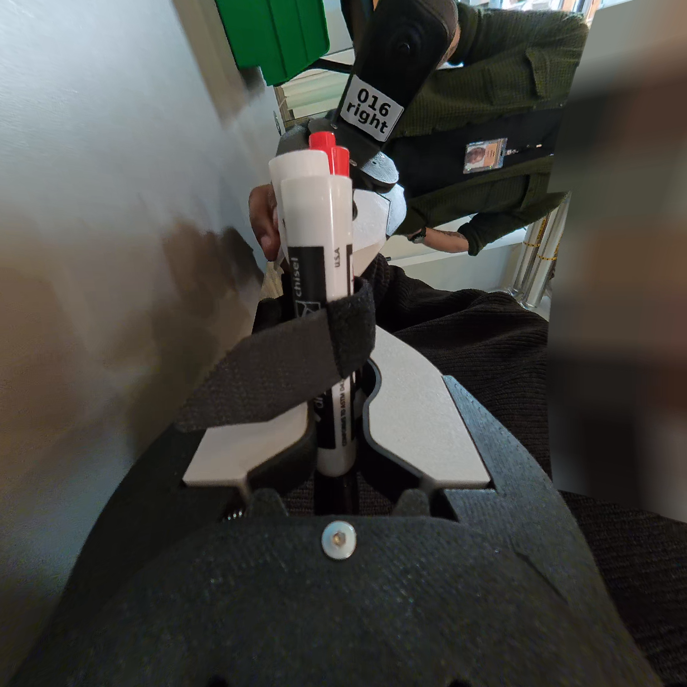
what depth is pixel (99, 8) at -> 4.9 inches
how far is it pixel (309, 327) to pixel (383, 37) -> 7.7 inches
Depth to pixel (274, 430), please. -> 2.9 inches
Who is nearer to the camera, pixel (383, 37) or pixel (509, 328)? -> pixel (383, 37)
